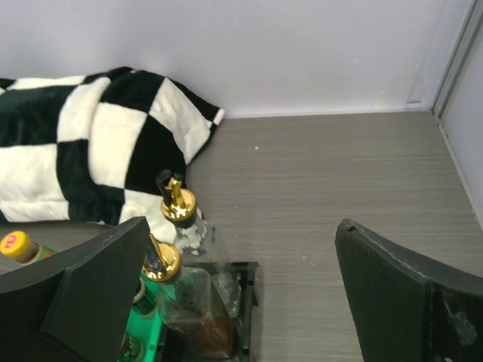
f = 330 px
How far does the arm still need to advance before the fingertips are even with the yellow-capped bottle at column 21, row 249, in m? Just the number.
0.115
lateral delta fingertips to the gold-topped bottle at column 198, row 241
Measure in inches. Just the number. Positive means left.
1.8
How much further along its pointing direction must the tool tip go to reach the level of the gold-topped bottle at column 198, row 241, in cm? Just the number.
9.4
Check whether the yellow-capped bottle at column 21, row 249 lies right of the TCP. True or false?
False
